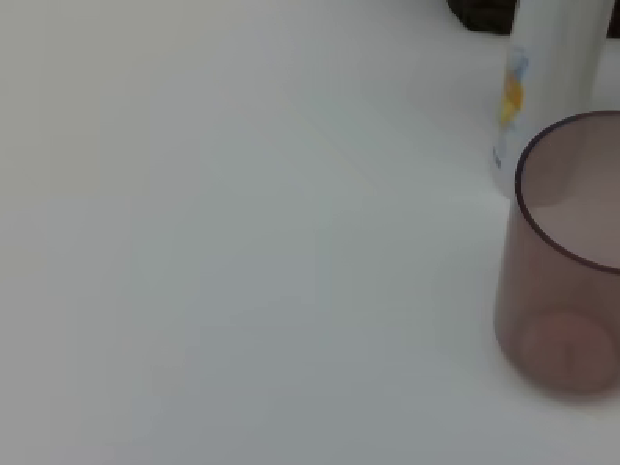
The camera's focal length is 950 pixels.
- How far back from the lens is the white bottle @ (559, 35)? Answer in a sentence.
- It's roughly 0.388 metres from the lens.
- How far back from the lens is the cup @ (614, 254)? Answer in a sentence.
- It's roughly 0.379 metres from the lens.
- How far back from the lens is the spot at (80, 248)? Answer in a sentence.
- It's roughly 0.437 metres from the lens.
